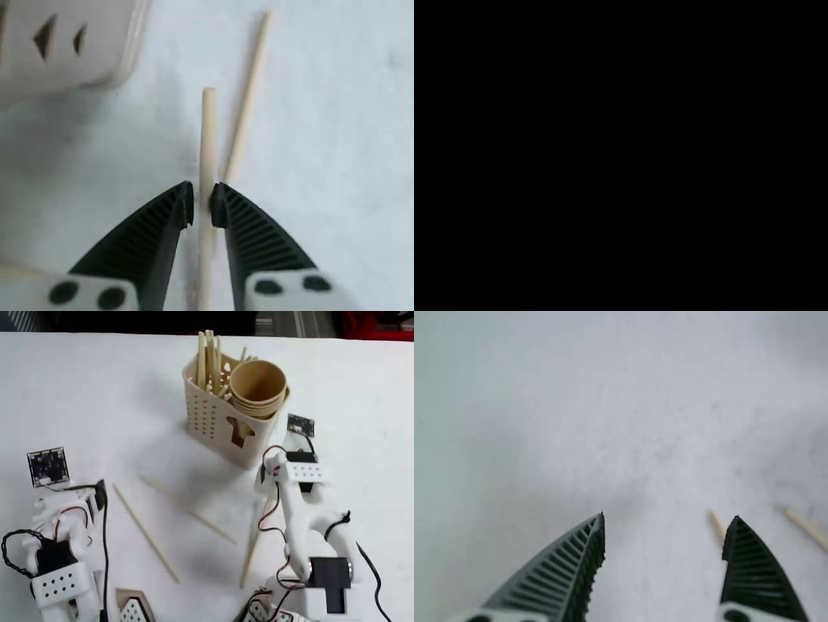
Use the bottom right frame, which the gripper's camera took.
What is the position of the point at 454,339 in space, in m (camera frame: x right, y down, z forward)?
(-0.159, -0.121, 0.278)

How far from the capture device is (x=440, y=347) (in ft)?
0.905

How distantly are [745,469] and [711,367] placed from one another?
0.090m

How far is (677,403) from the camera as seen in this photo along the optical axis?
0.737 feet

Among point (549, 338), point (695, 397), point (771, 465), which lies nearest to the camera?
point (771, 465)

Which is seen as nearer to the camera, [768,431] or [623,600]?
[623,600]

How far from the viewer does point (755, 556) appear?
9.8cm

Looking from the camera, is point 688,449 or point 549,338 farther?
point 549,338

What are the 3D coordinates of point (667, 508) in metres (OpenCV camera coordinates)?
(0.030, 0.027, 0.194)

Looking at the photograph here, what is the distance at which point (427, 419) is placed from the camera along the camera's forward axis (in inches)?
9.55

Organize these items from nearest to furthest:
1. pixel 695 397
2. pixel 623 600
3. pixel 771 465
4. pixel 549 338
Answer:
pixel 623 600, pixel 771 465, pixel 695 397, pixel 549 338

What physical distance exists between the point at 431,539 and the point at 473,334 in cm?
19.3

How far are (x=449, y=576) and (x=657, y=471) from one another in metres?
0.153

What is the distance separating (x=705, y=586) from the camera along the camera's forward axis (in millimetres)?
173

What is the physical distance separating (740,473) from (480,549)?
0.181 metres

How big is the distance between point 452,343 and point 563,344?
0.109 m

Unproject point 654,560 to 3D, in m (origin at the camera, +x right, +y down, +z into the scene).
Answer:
(0.020, 0.058, 0.181)

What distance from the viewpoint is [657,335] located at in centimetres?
25.4

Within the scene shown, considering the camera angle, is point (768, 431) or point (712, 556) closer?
point (712, 556)

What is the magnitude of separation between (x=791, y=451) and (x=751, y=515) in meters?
0.055

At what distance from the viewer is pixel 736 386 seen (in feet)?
0.739

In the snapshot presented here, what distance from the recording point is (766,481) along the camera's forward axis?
19.4cm

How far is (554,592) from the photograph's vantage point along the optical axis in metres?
0.085
